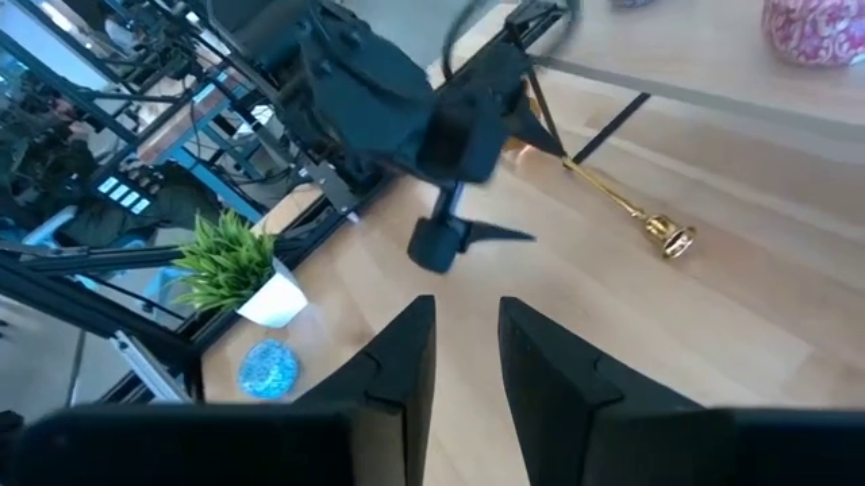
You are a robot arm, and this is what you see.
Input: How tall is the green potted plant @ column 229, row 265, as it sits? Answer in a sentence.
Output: I'd say 5.6 inches.
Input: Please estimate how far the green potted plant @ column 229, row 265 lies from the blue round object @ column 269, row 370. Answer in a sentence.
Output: That's roughly 4.8 inches.
